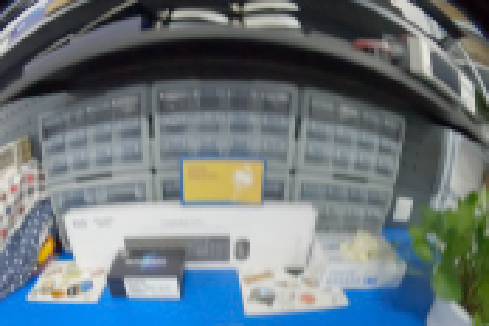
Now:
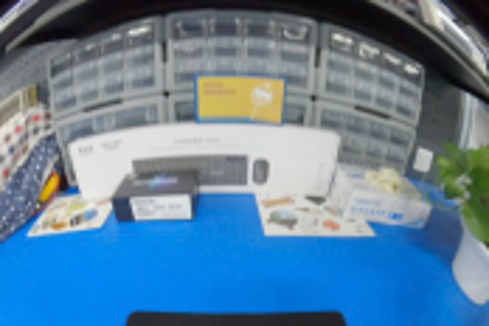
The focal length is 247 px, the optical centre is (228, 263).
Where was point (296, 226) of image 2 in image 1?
[274, 302]
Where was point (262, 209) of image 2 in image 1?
[244, 286]
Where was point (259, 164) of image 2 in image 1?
[241, 243]
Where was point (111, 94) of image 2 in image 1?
[101, 166]
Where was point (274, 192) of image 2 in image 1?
[255, 267]
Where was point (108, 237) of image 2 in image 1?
[103, 311]
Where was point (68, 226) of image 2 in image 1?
[66, 295]
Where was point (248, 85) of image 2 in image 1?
[230, 169]
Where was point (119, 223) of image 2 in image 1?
[113, 298]
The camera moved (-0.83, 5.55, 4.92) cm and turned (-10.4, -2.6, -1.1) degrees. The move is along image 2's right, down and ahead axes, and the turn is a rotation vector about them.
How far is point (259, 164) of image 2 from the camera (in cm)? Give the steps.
In image 1: (241, 243)
Lens distortion: too large to triangulate
Depth ≈ 43.4 cm
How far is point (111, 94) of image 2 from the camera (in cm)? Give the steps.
In image 1: (101, 166)
Lens distortion: too large to triangulate
Depth ≈ 37.3 cm
